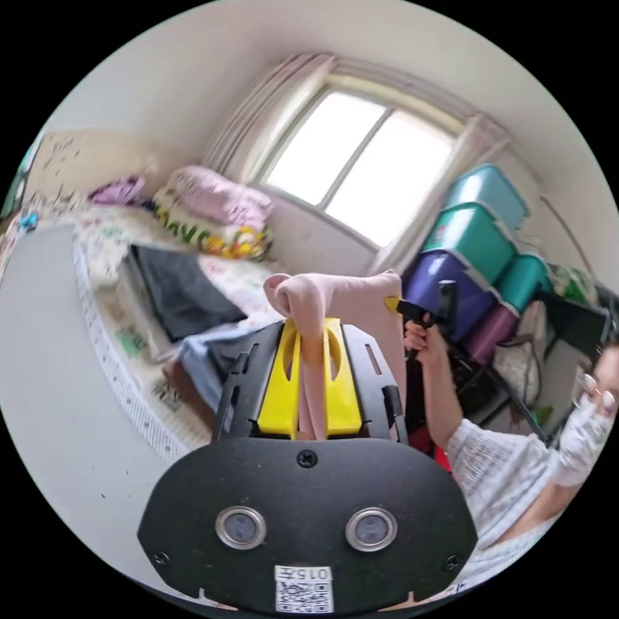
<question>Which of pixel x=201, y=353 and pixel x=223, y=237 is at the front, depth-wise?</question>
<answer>Of the two, pixel x=201, y=353 and pixel x=223, y=237, the one nearest the camera is pixel x=201, y=353.</answer>
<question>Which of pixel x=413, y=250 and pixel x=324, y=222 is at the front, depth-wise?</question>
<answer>Of the two, pixel x=413, y=250 and pixel x=324, y=222, the one nearest the camera is pixel x=413, y=250.</answer>
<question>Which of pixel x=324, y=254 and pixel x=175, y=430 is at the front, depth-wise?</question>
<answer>Of the two, pixel x=324, y=254 and pixel x=175, y=430, the one nearest the camera is pixel x=175, y=430.</answer>
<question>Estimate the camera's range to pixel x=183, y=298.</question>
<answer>The distance from the camera to pixel x=183, y=298 comes out to 19.4 in.</answer>
